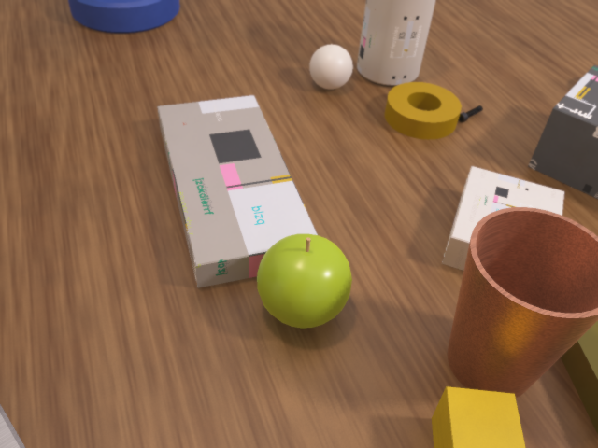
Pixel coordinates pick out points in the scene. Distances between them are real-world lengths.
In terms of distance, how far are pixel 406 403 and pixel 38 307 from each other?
0.791ft

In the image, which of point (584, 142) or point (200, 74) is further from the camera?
point (200, 74)

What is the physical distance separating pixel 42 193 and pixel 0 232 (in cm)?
4.7

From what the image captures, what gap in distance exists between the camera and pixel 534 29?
0.71 meters

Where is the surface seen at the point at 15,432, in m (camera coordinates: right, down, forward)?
(-0.150, 0.110, 0.306)

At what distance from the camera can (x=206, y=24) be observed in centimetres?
67.2

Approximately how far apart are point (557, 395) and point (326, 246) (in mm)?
167

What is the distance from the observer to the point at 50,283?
39.1 centimetres

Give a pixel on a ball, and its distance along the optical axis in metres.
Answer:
[331,66], 0.556 metres

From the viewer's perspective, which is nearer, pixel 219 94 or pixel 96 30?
pixel 219 94

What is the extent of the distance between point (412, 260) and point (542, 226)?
0.12 meters

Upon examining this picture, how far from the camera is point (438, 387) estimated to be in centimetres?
35.1

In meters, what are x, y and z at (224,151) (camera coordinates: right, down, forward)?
(-0.060, -0.058, 0.465)

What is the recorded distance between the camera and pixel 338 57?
1.826 feet

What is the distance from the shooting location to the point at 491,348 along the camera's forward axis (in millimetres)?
311

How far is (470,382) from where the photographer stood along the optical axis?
34.5 cm

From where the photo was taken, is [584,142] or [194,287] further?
[584,142]

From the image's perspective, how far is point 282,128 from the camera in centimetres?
53.4
